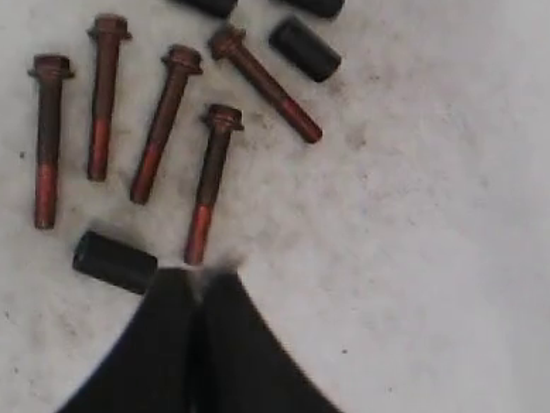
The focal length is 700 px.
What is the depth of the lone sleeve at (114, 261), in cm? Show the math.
Real span ≈ 1.8 cm
Edge pixels: (107, 281), (122, 242)
Apparent span = √((122 − 107)² + (281 − 242)²) = 42 px
Distance = focal length × real span / apparent span = 700 × 1.8 / 42 = 30.0 cm
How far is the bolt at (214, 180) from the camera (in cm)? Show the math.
Real span ≈ 7.3 cm
Edge pixels: (201, 262), (226, 107)
Apparent span = √((226 − 201)² + (262 − 107)²) = 157 px
Distance = focal length × real span / apparent span = 700 × 7.3 / 157 = 32.5 cm
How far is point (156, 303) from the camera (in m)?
0.099
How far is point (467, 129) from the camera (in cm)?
38.3
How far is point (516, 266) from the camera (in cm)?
38.4
